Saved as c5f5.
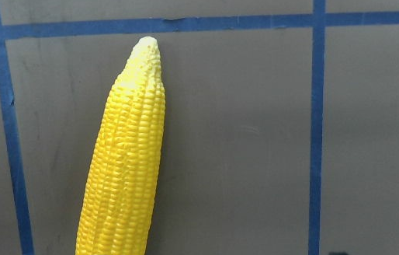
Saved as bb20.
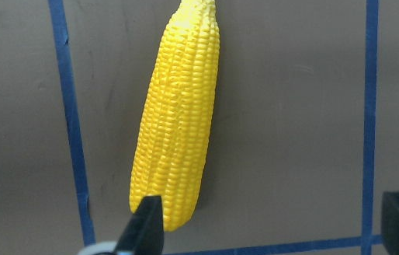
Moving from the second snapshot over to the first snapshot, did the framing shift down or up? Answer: up
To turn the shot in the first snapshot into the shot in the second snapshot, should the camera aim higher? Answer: no
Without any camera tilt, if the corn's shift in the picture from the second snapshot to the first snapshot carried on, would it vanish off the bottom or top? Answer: bottom
